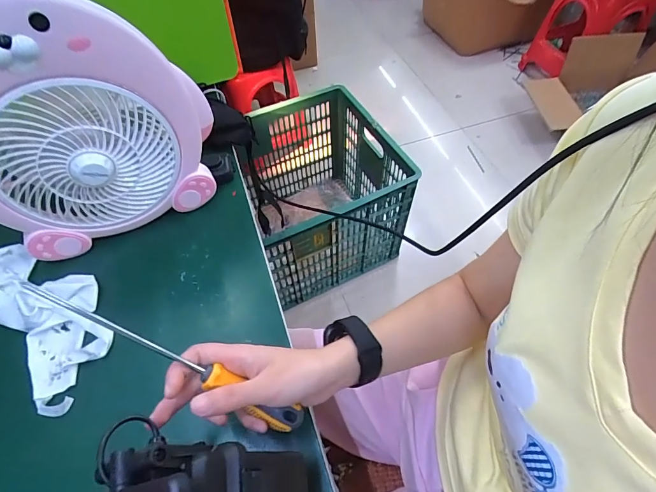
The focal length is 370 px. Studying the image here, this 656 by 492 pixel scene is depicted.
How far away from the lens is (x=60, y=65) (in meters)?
0.340

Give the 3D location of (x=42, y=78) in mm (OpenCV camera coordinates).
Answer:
(-259, -153, 340)

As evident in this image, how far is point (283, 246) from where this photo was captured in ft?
3.045

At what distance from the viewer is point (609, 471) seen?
199 mm

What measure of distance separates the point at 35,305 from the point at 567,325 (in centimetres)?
50.6

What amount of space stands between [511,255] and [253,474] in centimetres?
30.3

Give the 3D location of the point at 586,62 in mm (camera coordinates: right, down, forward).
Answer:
(1005, -713, 1452)

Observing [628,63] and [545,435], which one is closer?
[545,435]

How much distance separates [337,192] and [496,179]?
63.2 centimetres

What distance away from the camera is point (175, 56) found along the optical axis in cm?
100.1

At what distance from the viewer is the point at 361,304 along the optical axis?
1.208m

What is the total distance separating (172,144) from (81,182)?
0.342ft

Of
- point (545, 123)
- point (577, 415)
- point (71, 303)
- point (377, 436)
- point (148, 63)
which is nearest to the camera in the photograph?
point (577, 415)

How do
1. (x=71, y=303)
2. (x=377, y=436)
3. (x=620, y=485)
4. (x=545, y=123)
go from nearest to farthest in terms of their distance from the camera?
(x=620, y=485) < (x=71, y=303) < (x=377, y=436) < (x=545, y=123)

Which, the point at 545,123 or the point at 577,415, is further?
the point at 545,123

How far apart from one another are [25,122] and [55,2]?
4.39 inches

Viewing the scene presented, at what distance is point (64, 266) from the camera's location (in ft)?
1.528

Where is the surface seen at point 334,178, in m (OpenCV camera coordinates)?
(0.025, -0.254, 1.402)

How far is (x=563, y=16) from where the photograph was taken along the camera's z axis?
1.695 metres

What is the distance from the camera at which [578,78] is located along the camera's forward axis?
148.1cm

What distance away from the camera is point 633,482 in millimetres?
189

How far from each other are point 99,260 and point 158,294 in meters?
0.094

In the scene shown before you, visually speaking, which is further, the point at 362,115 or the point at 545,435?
the point at 362,115
